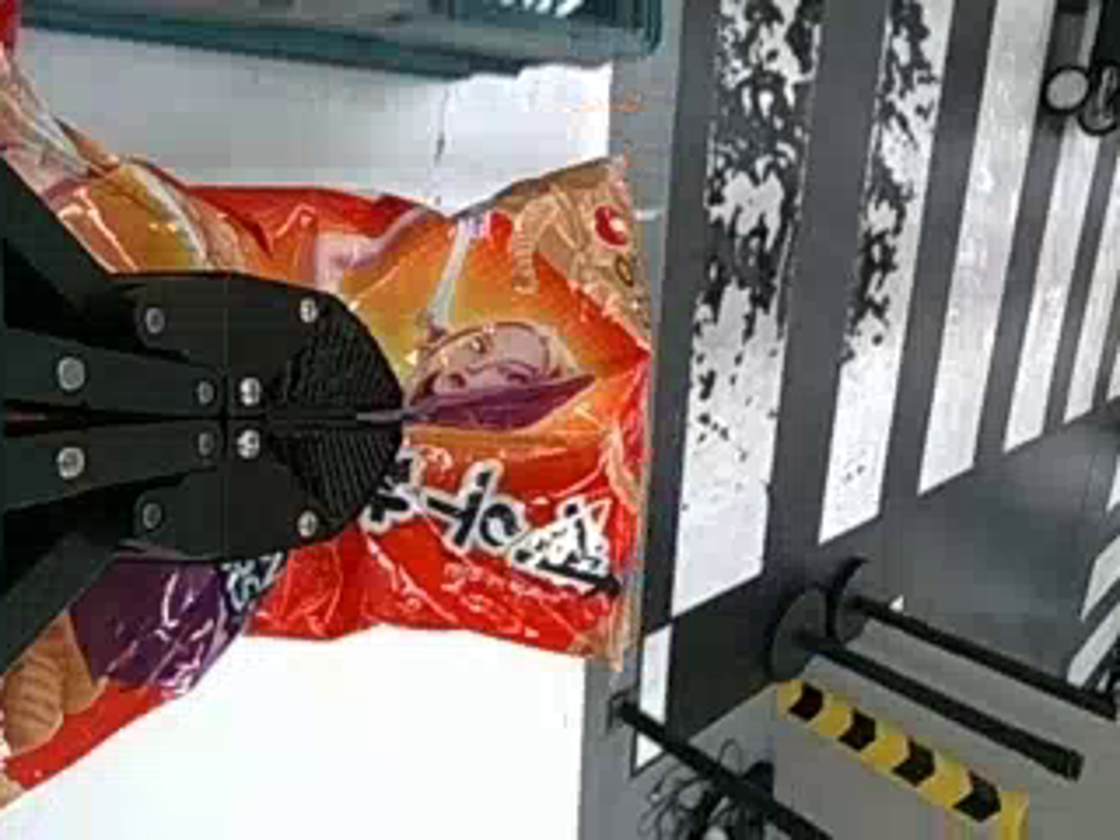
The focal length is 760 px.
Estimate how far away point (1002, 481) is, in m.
3.801
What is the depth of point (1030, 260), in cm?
337.7
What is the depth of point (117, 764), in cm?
41.0
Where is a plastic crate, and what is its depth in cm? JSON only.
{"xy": [407, 36], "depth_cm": 32.5}
